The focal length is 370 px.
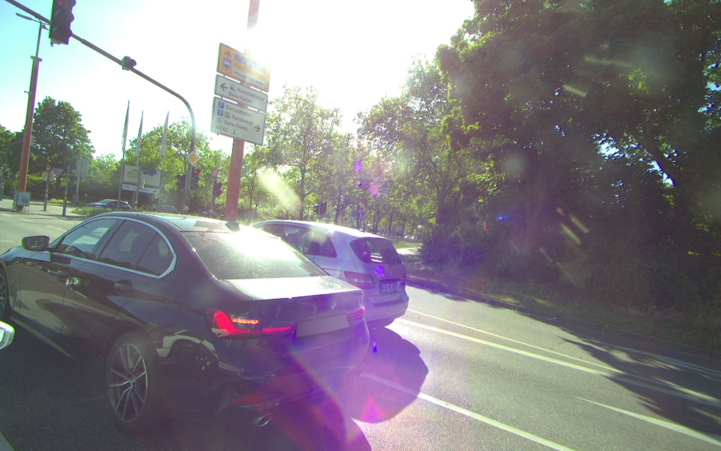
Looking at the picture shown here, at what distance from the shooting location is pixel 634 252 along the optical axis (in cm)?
1239

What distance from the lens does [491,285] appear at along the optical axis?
44.5 ft

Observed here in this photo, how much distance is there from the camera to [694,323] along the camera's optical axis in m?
9.93

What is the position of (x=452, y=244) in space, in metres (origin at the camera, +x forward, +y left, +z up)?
(16.92, -4.12, -0.38)

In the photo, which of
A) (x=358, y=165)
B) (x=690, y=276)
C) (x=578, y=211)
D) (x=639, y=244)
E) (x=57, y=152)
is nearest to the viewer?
(x=690, y=276)

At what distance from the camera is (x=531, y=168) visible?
1175 cm

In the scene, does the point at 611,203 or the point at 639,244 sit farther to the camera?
the point at 611,203

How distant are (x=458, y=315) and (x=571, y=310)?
4.08 m

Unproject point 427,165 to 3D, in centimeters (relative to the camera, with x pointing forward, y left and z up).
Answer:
(3300, -586, 599)

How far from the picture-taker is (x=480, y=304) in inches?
434

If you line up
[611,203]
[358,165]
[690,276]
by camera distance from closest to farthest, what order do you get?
1. [690,276]
2. [611,203]
3. [358,165]

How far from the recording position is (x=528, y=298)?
11.7 meters

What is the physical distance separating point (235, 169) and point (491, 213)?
45.4 meters

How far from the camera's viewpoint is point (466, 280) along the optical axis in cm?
1435

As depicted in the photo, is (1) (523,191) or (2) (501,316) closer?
(2) (501,316)

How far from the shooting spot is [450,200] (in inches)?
1421

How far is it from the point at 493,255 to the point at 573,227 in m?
3.28

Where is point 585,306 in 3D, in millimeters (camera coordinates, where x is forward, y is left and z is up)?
(11153, -6718, -2054)

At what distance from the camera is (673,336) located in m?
8.54

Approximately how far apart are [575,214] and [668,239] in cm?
325

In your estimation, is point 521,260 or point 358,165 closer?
point 521,260

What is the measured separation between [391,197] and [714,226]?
20081 mm

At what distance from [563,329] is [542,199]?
5458 mm
